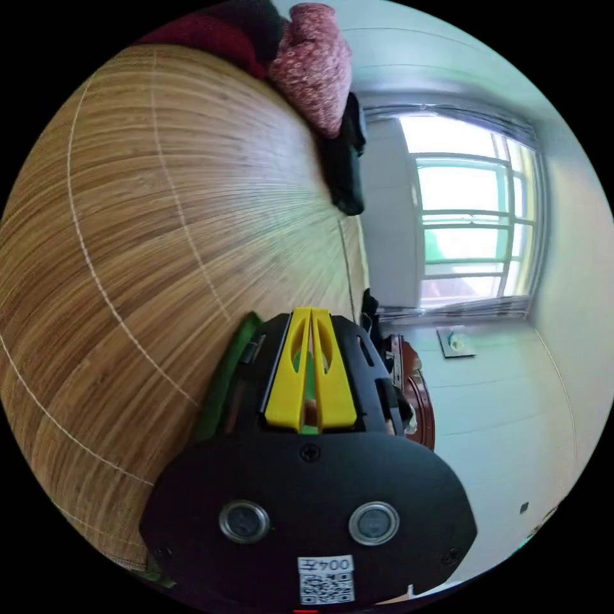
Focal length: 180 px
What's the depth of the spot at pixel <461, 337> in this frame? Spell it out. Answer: two hundred seventy-five centimetres
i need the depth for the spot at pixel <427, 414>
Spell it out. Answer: one hundred ninety-three centimetres
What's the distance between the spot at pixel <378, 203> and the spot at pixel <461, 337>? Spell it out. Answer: two hundred eighty-eight centimetres
